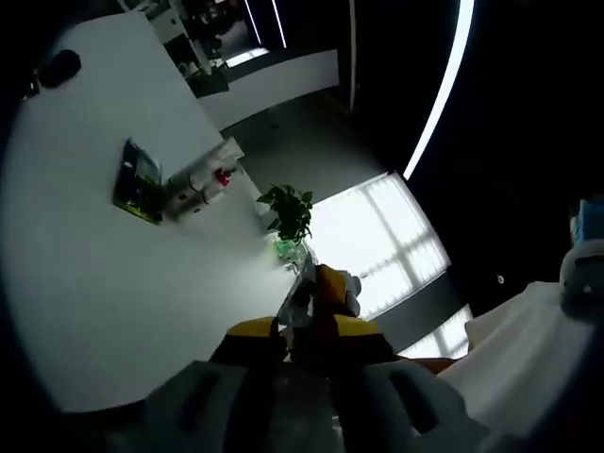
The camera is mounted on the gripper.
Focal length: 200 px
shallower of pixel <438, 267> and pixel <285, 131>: pixel <438, 267>
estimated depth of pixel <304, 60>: 2.10 meters
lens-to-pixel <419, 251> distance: 2.45 meters
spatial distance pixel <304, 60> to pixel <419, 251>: 3.16 meters
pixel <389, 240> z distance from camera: 2.56 meters
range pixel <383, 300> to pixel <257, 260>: 2.09 meters
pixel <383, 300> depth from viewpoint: 2.31 meters
